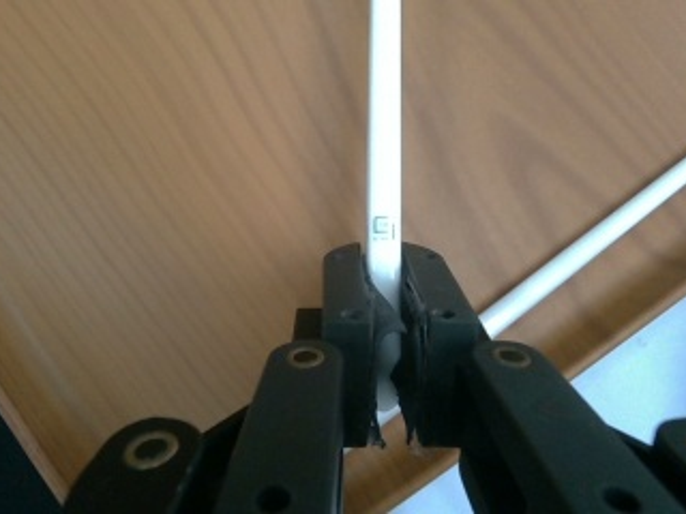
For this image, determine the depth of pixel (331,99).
about 12.4 centimetres
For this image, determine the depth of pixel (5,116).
about 11.9 centimetres
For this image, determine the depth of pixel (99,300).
about 11.9 centimetres
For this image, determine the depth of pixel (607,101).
about 12.9 centimetres
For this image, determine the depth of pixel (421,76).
about 12.6 centimetres
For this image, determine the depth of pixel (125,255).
about 12.0 centimetres
